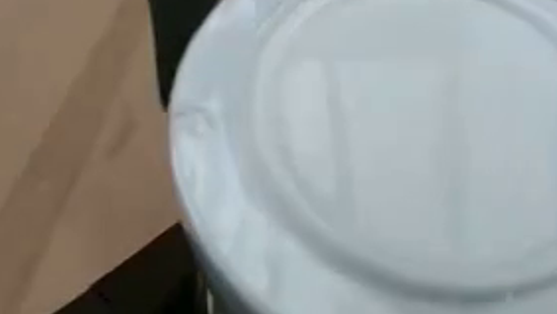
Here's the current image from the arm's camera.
Based on this photo, what's the distance between the point at (26, 26) and the point at (492, 131) (centimeters)? Number only.
Answer:
17.6
I'm trying to tell which is farther from the camera, the point at (105, 0) or the point at (188, 18).
Answer:
point at (105, 0)
From the camera's point of view, which is nearer: the point at (384, 160) or the point at (10, 243)?
Answer:
point at (384, 160)
which is nearer, the point at (26, 26) or the point at (506, 237)
Answer:
point at (506, 237)
